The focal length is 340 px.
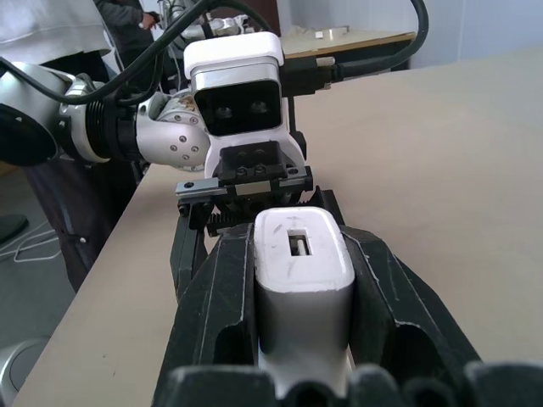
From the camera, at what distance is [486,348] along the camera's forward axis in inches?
6.09

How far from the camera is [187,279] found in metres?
0.142

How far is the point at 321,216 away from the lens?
0.091 m

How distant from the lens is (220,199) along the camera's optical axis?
175 mm

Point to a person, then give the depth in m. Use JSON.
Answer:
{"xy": [50, 25], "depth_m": 0.794}

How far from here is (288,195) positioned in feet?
0.578

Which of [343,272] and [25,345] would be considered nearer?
[343,272]

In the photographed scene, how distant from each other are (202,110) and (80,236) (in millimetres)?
808

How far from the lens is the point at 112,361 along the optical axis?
7.01 inches

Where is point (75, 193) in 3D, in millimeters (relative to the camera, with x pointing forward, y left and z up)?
(798, 462, 22)

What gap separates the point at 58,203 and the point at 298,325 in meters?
0.886

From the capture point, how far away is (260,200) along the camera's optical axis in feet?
0.583

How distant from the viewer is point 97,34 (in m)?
0.883

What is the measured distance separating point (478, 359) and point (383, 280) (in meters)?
0.020

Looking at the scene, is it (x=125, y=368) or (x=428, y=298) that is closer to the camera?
(x=428, y=298)

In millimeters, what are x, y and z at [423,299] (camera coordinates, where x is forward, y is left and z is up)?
(62, -29, -18)

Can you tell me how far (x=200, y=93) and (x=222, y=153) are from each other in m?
0.046

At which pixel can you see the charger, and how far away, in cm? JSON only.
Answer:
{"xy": [303, 280], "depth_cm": 7.0}
